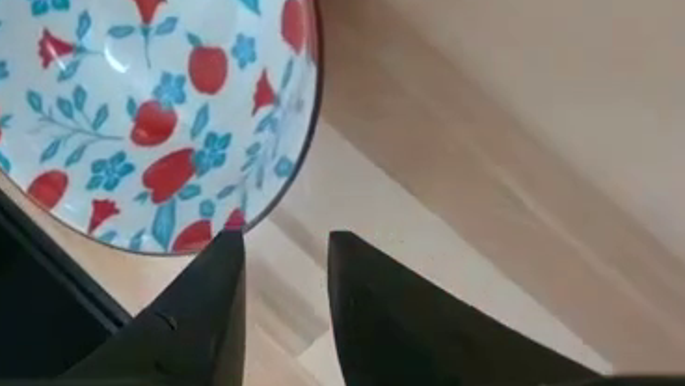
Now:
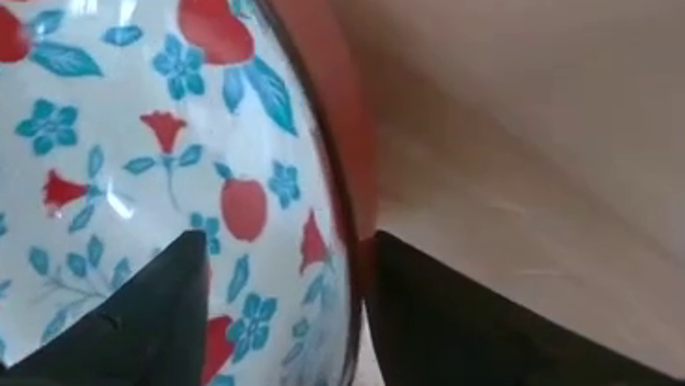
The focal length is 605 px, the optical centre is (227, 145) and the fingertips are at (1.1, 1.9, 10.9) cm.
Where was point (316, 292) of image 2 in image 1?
[266, 124]
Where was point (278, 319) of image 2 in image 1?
[233, 146]
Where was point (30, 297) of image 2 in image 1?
[29, 128]
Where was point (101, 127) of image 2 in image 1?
out of view
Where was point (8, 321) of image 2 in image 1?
[11, 146]
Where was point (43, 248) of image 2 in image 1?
[38, 92]
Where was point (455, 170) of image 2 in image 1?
[370, 44]
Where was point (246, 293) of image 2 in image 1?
[206, 132]
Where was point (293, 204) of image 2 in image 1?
[249, 65]
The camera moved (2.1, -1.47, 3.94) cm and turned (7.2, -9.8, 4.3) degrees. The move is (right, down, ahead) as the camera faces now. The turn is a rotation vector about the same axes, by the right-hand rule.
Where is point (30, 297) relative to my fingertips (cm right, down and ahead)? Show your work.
In image 1: (29, 128)
Lens distortion: small
With the camera's turn undone = (29, 128) rotated by (-7.2, 9.8, -4.3) degrees = (140, 214)
Parallax in x = 140 - 30 = 110 px
Pixels from centre = 140 - 227 = -87 px
Depth = (focal length * move right - pixels from centre * move ahead) / parallax = (605 * 2.1 - (-87) * 3.94) / 110 = (1270.5 - (-342.78)) / 110 = 1613.28 / 110 = 14.7 cm
Right of the camera = (x - centre x) * depth / focal length = (30 - 227) * 14.7 / 605 = -4.8 cm
Down from the camera = (y - centre y) * depth / focal length = (297 - 145) * 14.7 / 605 = 3.7 cm
Offset = (right, down, depth) - fingertips = (-4.8, 3.7, 14.7) - (1.1, 1.9, 10.9) = (-5.9, 1.8, 3.8) cm
Between the fingers? no
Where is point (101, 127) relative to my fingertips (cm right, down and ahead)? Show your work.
In image 1: out of view, so can't triangulate
Estimated depth: about 15.1 cm
Right of the camera = (x - centre x) * depth / focal length = (101 - 227) * 15.1 / 605 = -3.1 cm
Down from the camera = (y - centre y) * depth / focal length = (127 - 145) * 15.1 / 605 = -0.4 cm
Offset = (right, down, depth) - fingertips = (-3.1, -0.4, 15.1) - (1.1, 1.9, 10.9) = (-4.2, -2.3, 4.2) cm
Between the fingers? no
